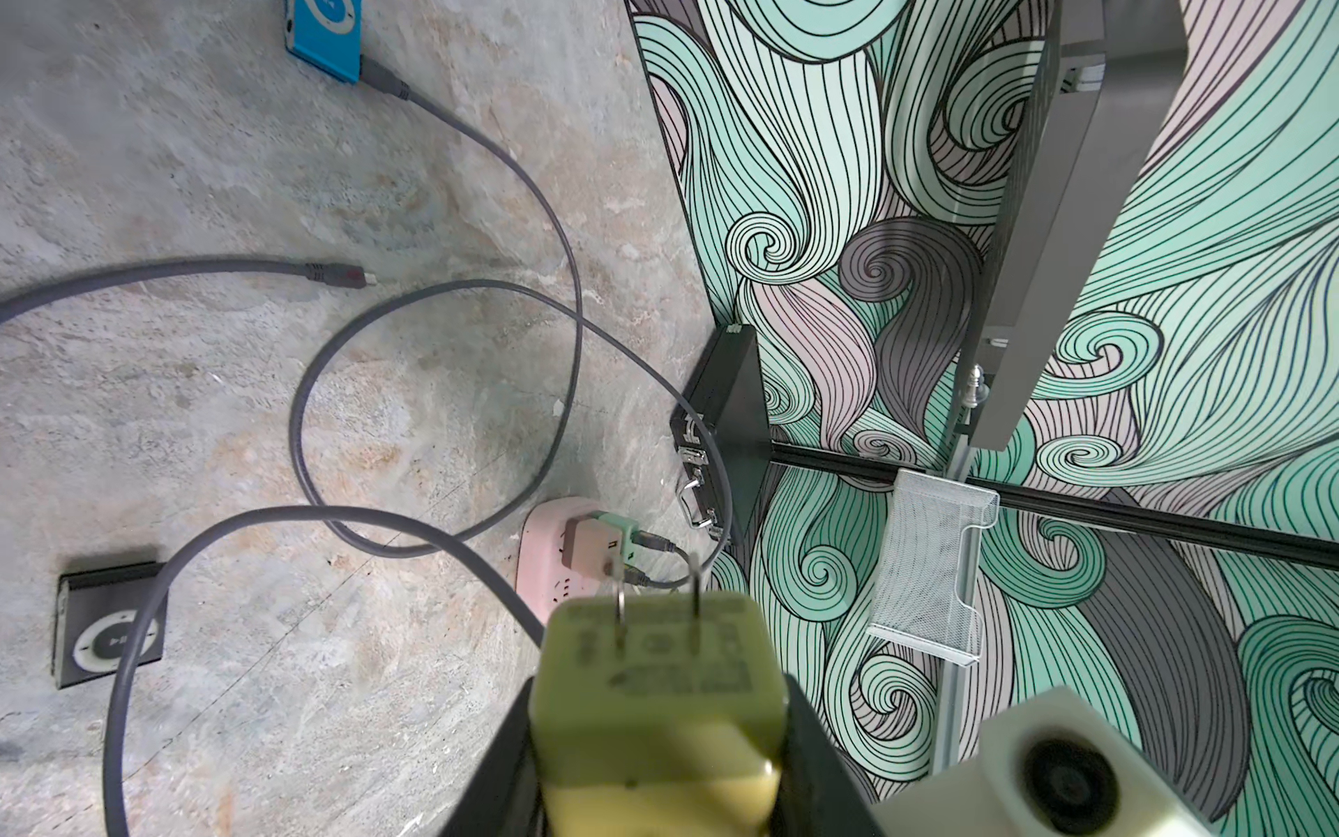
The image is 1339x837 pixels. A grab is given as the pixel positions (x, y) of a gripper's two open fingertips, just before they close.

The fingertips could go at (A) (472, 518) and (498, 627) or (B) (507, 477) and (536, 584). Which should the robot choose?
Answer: A

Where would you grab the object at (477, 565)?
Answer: [[465, 514], [502, 625]]

